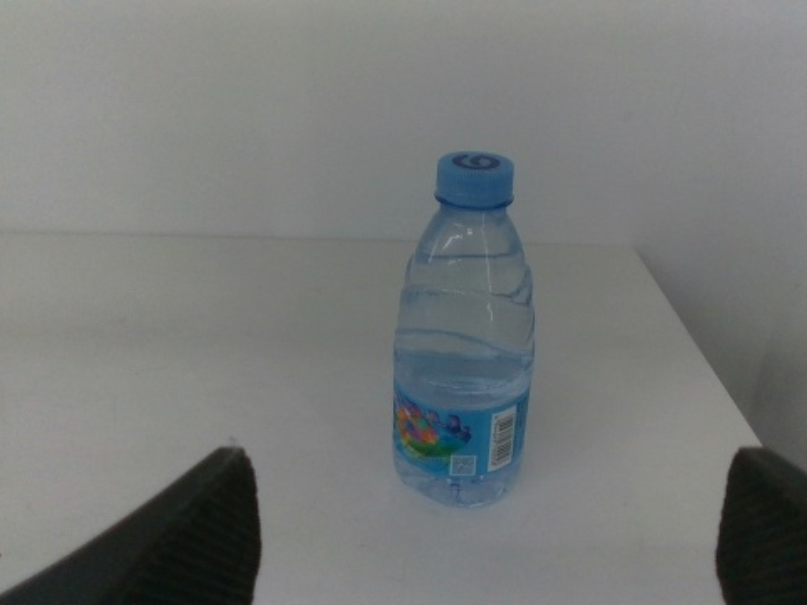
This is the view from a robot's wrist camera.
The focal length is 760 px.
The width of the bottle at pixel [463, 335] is 6 cm.
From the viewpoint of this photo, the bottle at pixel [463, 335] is 33 cm away.
